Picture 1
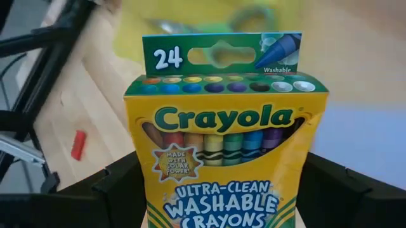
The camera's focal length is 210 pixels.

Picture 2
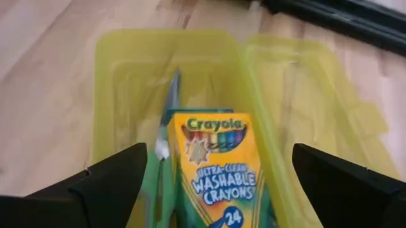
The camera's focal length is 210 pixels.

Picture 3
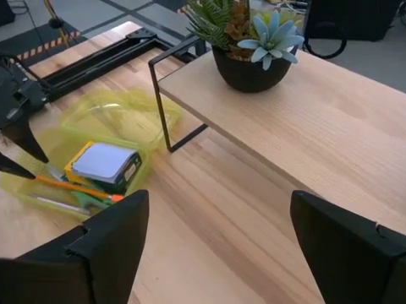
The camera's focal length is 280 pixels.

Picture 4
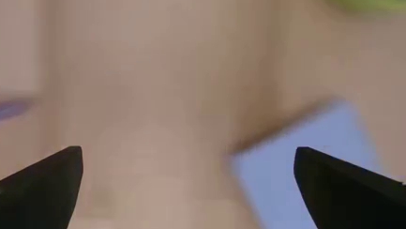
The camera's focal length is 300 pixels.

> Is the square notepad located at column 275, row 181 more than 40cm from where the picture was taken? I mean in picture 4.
Nope
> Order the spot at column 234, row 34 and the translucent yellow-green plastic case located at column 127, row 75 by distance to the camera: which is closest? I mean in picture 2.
the translucent yellow-green plastic case located at column 127, row 75
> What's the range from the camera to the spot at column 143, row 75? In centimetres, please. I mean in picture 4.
The depth is 16.8cm.
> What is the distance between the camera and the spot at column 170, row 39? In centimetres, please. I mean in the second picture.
I'd say 23.6cm.
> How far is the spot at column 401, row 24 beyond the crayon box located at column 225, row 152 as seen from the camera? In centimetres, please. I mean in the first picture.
Looks like 8.3cm.
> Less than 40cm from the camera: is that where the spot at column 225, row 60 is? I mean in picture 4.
Yep
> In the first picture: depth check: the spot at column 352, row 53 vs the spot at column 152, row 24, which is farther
Farther: the spot at column 152, row 24
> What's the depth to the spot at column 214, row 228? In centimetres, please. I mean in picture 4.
19.1cm, roughly.
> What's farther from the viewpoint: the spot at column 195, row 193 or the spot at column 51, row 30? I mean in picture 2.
It's the spot at column 51, row 30.
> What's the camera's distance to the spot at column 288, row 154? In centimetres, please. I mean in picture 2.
Roughly 21.8cm.
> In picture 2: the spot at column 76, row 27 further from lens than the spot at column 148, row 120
Yep
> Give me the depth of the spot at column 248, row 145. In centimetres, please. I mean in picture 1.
7.4cm, roughly.
